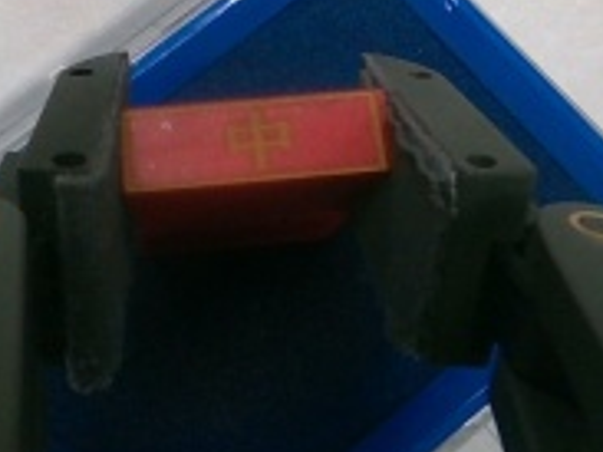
the red stamp block @ (x=255, y=150) depth (from camera): 9.6cm
depth of the surface at (x=486, y=123): 9.3cm
proximity winner the blue-lined case @ (x=502, y=100) vs the surface at (x=140, y=232): the surface at (x=140, y=232)
